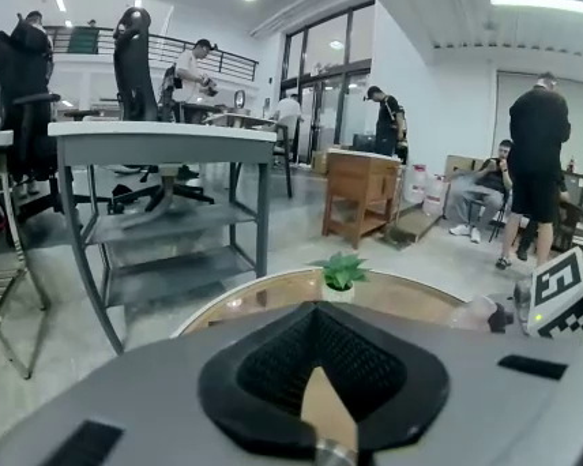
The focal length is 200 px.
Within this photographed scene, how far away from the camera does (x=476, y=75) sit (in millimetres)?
1869

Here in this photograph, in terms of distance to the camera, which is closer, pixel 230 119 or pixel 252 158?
pixel 252 158

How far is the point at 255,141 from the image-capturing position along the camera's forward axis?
659mm

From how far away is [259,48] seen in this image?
5281mm

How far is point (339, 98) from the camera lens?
13.231ft

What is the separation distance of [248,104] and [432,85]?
556.7cm

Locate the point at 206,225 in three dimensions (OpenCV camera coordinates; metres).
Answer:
(-0.324, -0.022, 0.768)

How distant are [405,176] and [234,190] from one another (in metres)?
2.58

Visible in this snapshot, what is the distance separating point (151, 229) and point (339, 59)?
5369mm

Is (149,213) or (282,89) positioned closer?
(149,213)

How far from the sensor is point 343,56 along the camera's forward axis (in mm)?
3594

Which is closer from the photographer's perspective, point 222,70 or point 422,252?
point 422,252

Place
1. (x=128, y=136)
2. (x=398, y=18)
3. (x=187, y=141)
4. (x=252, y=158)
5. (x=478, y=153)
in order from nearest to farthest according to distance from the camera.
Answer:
1. (x=128, y=136)
2. (x=187, y=141)
3. (x=252, y=158)
4. (x=398, y=18)
5. (x=478, y=153)

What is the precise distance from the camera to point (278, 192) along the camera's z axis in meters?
1.99

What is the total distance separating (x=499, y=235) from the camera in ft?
6.56

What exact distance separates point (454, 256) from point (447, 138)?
231.4cm

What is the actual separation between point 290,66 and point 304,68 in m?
0.67

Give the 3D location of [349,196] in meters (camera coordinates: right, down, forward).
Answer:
(0.448, -0.273, 1.533)

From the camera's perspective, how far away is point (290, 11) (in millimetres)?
3609

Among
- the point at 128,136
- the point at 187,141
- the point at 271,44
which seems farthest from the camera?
the point at 271,44

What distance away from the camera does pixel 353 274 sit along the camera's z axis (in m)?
0.38

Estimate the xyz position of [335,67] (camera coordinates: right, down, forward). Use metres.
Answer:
(0.995, -3.891, 3.817)

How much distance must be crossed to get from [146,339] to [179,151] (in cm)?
73.6
